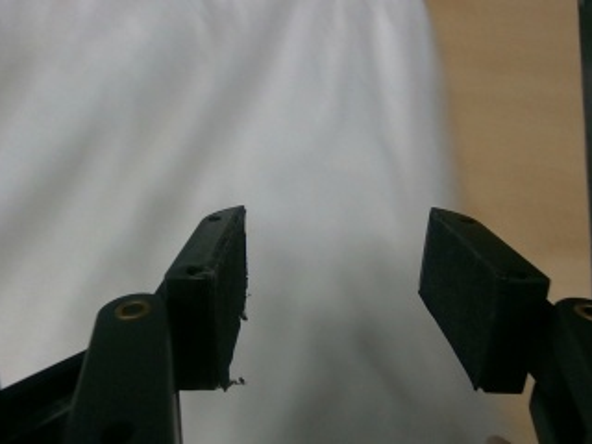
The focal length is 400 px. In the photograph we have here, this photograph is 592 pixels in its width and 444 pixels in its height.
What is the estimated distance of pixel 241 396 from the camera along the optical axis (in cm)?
14.2

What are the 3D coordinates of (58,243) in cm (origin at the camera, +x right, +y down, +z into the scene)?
(-10.6, 0.9, 17.8)

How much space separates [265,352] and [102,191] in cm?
11.2

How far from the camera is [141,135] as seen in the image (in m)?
0.21

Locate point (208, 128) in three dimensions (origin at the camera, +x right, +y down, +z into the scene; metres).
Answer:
(-0.046, -0.049, 0.212)

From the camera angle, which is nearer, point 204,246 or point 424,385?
point 204,246

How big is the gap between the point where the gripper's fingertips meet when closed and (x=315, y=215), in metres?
0.07

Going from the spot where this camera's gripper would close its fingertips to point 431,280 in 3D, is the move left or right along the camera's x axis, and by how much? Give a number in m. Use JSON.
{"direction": "right", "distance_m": 0.024}

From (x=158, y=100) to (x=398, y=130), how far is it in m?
0.13

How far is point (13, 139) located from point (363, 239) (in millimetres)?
190

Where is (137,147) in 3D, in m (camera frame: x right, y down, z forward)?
(-0.081, -0.039, 0.206)

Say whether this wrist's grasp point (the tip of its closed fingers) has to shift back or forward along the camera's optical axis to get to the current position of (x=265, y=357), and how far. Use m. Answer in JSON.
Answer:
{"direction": "forward", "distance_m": 0.035}

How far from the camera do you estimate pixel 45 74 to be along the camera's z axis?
0.786ft

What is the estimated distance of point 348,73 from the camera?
0.759 ft

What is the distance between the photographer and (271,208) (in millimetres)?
184

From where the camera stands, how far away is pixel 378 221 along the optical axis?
178 millimetres

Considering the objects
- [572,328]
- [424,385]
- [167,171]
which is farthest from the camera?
[167,171]

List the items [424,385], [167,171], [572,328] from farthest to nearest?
1. [167,171]
2. [424,385]
3. [572,328]

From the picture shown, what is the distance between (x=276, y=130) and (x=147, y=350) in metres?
0.16

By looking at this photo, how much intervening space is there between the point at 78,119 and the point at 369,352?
19.3 cm

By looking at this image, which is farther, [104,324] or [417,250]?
[417,250]

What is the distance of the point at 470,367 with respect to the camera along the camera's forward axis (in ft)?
0.26

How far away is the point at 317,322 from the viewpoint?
154mm

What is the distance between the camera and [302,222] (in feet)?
0.59

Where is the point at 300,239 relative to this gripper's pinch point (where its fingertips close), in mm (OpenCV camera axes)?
(-7, 1, 62)

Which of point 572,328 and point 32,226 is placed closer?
point 572,328

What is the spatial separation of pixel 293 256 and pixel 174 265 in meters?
0.10
